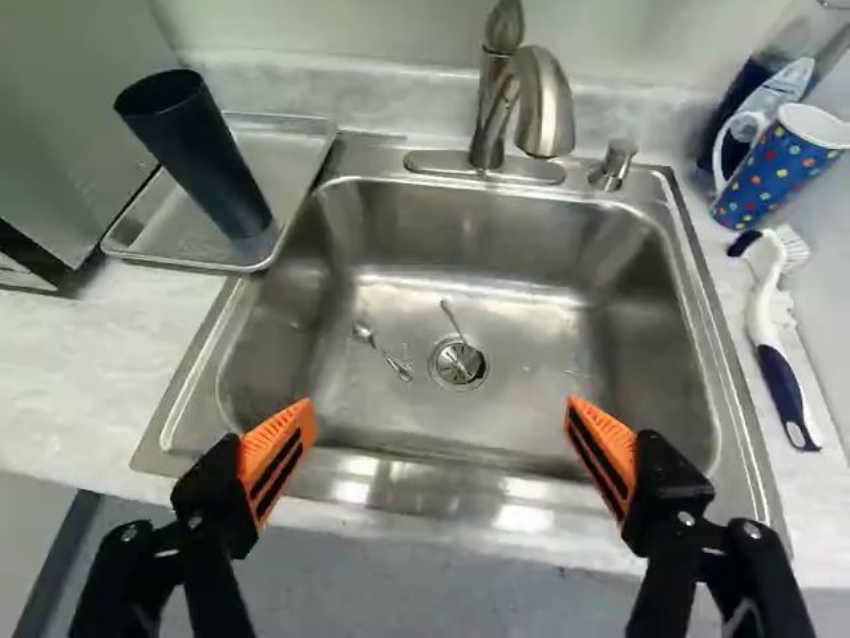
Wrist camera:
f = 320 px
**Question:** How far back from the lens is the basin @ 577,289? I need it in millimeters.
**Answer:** It's roughly 608 mm from the lens.

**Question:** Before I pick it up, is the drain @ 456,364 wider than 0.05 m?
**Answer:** Yes

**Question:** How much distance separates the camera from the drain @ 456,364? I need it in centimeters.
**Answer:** Estimated at 58.4 cm.

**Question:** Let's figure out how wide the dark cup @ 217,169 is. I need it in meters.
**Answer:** About 0.076 m, judging by the image.

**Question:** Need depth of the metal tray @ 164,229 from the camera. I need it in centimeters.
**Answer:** I'd say 44.5 cm.

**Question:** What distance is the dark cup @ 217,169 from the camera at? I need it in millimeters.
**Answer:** It's 351 mm away.

